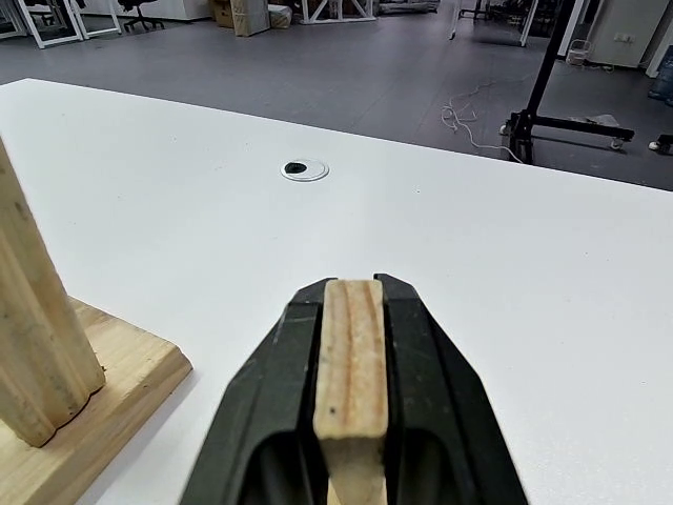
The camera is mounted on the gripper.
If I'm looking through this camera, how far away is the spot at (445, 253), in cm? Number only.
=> 27
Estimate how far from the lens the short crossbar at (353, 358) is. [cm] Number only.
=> 6
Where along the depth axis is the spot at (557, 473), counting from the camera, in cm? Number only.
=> 16
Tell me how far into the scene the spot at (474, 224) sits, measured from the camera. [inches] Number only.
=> 11
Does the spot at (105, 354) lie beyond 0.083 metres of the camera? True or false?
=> True.
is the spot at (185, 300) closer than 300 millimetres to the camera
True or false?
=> True.
